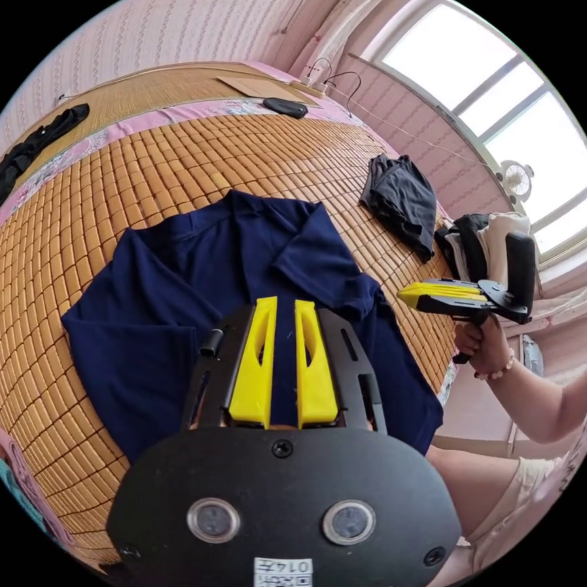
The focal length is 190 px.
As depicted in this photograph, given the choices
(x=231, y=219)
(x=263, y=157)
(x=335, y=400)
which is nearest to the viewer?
(x=335, y=400)

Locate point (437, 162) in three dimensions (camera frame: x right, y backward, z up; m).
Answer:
(1.211, -1.103, 1.106)

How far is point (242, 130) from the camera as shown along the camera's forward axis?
390 mm

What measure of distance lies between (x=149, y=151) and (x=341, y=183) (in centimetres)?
46.6

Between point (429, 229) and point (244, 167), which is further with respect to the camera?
point (429, 229)

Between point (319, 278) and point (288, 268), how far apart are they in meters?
0.054

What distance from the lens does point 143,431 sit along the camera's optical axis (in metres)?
0.147

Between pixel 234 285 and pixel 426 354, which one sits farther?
pixel 426 354

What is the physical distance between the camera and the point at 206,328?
0.216 m

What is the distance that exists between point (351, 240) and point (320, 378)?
368 millimetres

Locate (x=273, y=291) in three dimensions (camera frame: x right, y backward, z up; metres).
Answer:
(-0.028, -0.269, 0.003)

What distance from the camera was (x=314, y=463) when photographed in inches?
1.60

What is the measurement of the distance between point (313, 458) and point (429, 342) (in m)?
0.497

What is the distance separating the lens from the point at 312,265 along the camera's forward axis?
305mm

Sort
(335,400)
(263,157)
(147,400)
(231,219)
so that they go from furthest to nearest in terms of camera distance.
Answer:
(263,157)
(231,219)
(147,400)
(335,400)

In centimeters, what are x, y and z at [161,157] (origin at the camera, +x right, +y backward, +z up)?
(-26.8, -27.5, 28.2)

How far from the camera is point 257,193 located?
327mm

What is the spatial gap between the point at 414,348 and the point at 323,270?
10.99 inches

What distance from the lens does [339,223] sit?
1.282 ft

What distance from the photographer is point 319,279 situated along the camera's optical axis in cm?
30.4

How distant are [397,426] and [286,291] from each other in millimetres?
331

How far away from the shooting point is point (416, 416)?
0.305 metres
